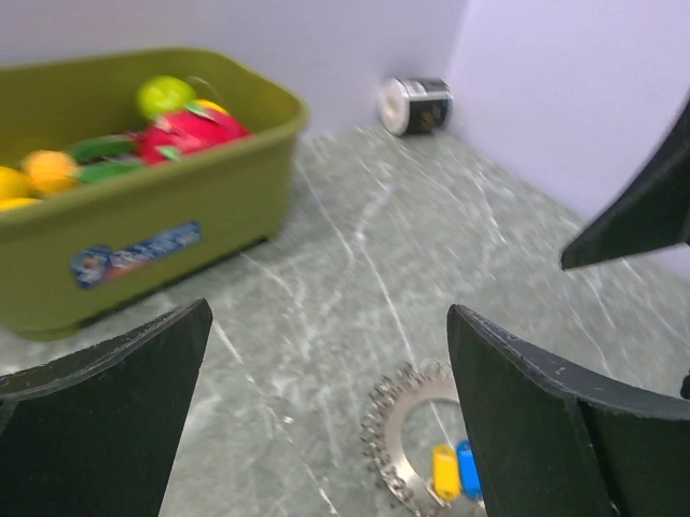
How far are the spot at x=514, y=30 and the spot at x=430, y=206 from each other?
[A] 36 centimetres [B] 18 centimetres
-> A
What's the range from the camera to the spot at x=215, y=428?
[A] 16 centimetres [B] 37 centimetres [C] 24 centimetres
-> B
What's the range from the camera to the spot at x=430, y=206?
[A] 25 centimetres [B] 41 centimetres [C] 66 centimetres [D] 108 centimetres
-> C
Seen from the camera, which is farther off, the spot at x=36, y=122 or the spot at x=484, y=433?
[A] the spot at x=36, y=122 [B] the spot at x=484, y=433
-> A
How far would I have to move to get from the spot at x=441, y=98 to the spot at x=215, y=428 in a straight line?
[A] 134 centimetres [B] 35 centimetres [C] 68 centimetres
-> C
